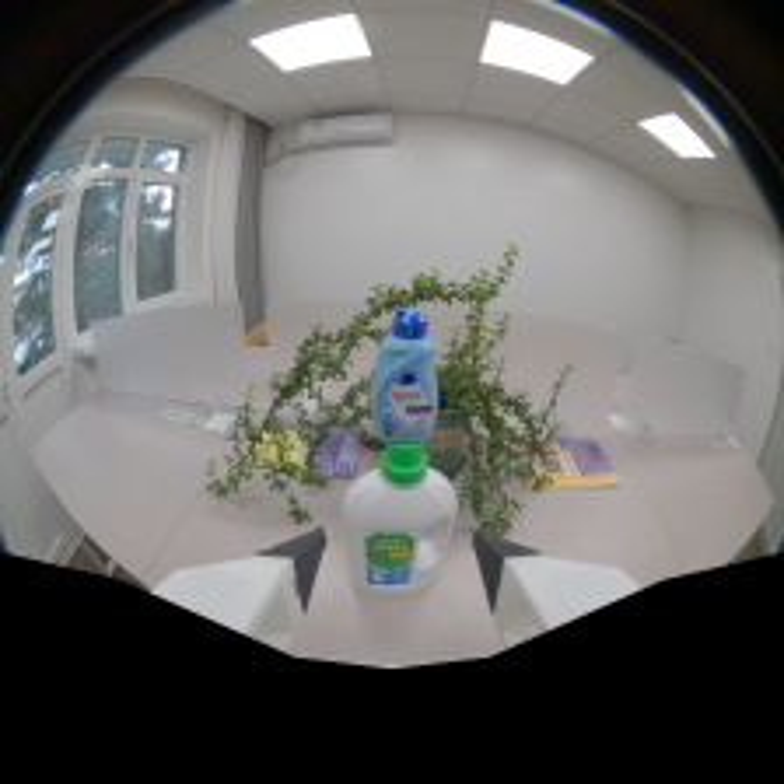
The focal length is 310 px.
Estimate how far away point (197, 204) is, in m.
1.535
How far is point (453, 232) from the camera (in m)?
2.136
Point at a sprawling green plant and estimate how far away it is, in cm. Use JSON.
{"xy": [505, 435], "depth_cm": 54.2}
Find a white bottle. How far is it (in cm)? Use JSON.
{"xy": [397, 519], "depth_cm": 28.0}
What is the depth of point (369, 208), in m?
2.102
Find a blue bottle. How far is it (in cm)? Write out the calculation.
Location: (404, 400)
Endpoints: (404, 309), (404, 439)
Size in the image = 439 − 309 = 130 px
Physical size ≈ 10.6 cm
Distance from the camera = focal length × physical size ÷ size in the image = 310 × 10.6 ÷ 130 = 25.3 cm
